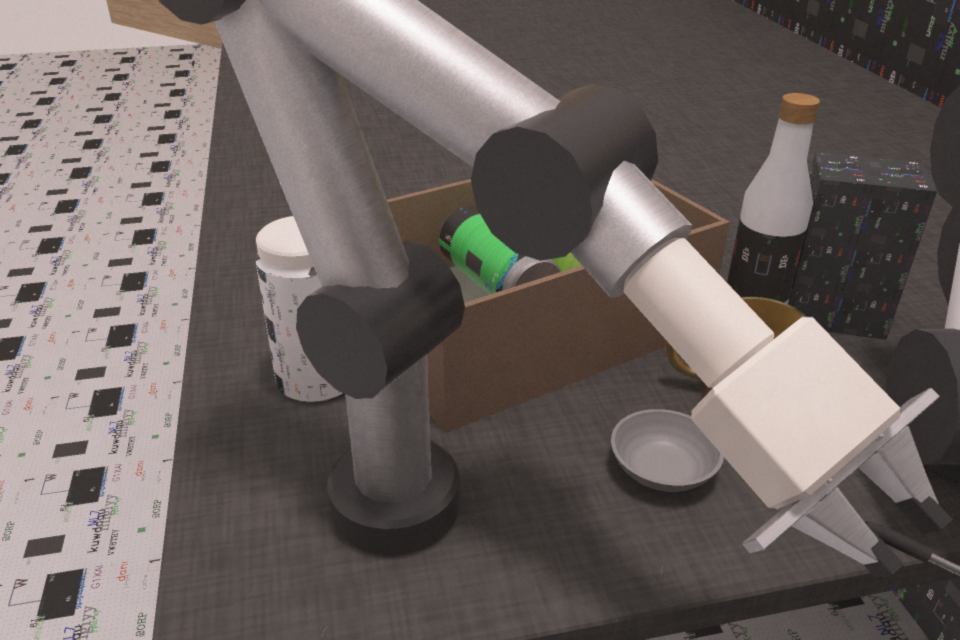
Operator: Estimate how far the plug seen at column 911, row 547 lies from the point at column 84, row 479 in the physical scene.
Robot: The straight-line distance between the point at column 84, row 479 and the plug seen at column 911, row 547 is 1854mm.
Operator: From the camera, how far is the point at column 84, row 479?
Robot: Along the camera's viewing axis, the point at column 84, row 479 is 1868mm out.
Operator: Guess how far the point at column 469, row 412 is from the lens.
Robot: The point at column 469, row 412 appears at a camera distance of 703mm.
